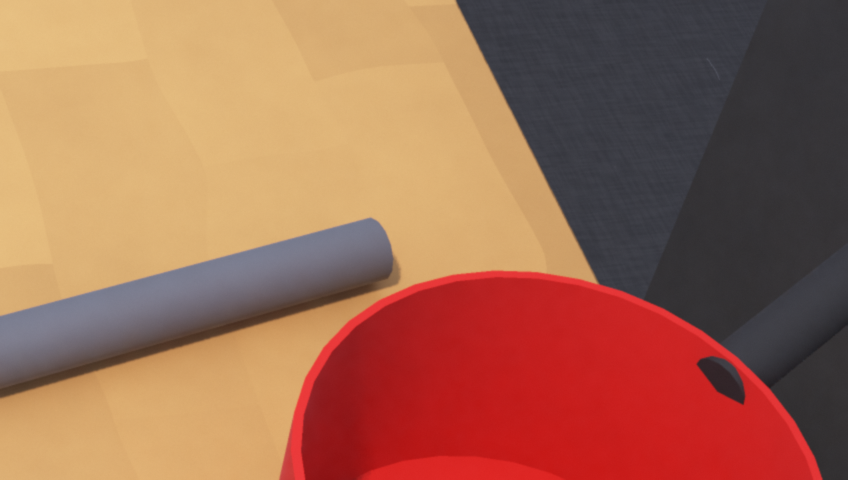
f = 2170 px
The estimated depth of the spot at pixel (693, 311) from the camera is 48.4 in.
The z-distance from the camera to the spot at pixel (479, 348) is 29.1 in.
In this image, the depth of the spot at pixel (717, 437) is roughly 28.7 in.
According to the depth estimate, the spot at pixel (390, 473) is 30.2 in from the camera.
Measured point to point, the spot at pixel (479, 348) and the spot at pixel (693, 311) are 20.0 in apart.
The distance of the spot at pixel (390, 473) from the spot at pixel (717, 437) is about 4.6 in.
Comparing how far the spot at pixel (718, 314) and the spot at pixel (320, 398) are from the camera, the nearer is the spot at pixel (320, 398).
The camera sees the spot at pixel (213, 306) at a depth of 30.8 in.
